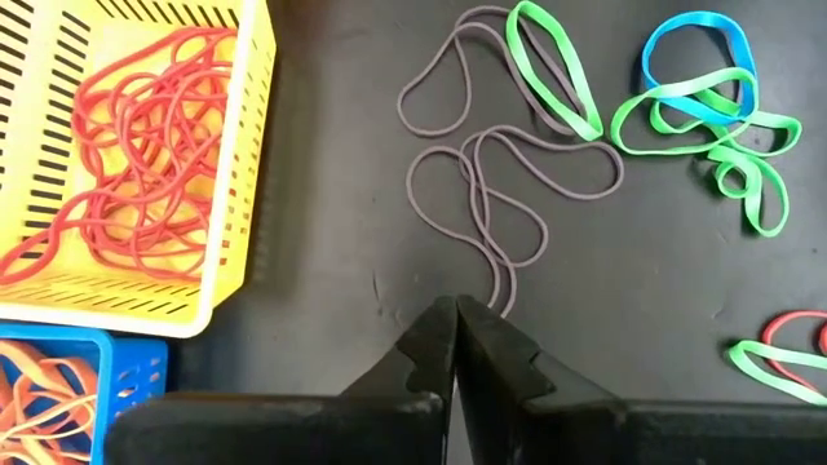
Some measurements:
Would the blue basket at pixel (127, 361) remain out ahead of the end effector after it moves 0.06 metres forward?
nope
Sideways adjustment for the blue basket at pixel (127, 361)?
left by 0.119 metres
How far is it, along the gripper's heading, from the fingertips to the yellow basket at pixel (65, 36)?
approx. 0.116 metres
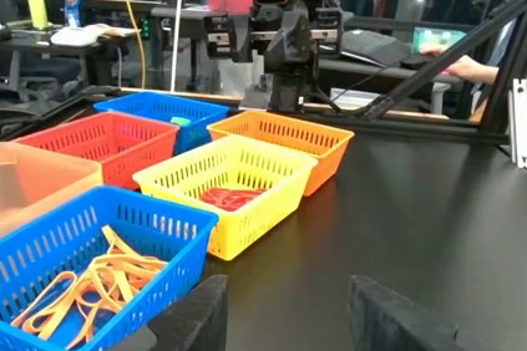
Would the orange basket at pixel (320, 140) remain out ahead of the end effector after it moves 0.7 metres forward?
nope
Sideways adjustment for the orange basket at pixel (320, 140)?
right by 0.075 metres
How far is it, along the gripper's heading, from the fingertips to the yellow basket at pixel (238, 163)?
approx. 0.359 metres
